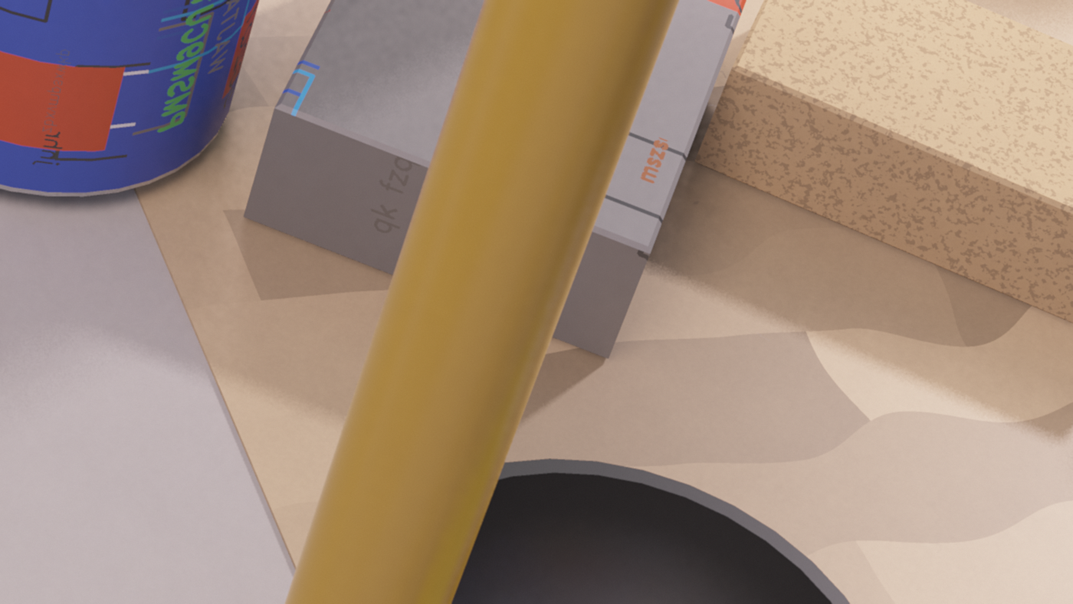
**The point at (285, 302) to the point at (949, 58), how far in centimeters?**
14

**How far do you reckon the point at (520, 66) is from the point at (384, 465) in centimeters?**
6

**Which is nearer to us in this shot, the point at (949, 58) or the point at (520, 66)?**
point at (520, 66)

